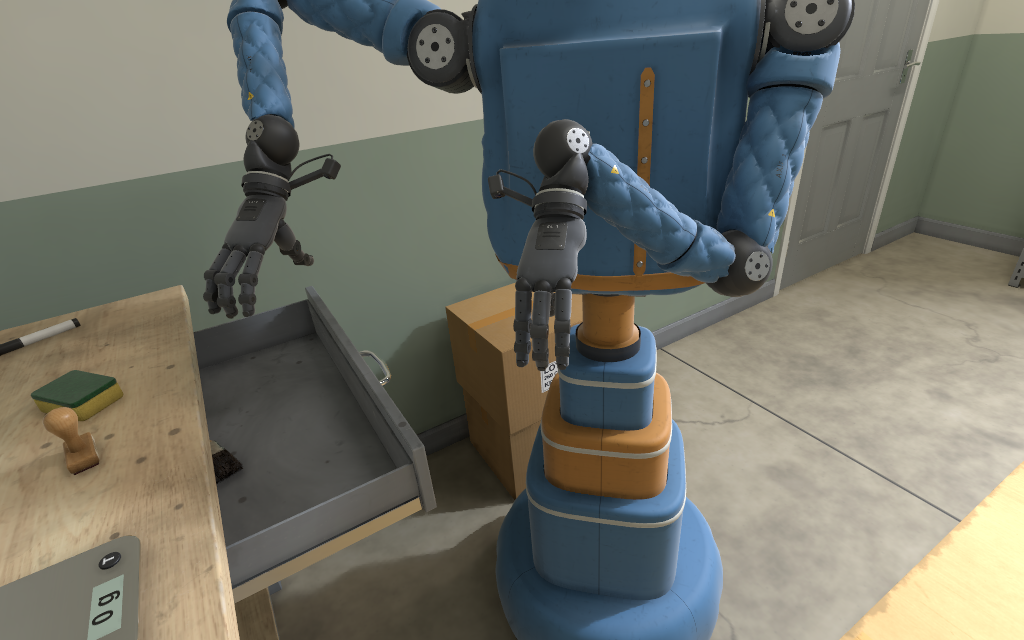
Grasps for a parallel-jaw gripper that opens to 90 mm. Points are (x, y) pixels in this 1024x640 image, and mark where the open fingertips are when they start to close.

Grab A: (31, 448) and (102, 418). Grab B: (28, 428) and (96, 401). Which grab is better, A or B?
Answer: A

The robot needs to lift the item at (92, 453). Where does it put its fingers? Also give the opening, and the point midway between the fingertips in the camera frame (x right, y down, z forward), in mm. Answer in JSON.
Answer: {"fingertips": [[41, 441], [92, 420]], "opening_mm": 52, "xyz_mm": [-539, 134, 639]}

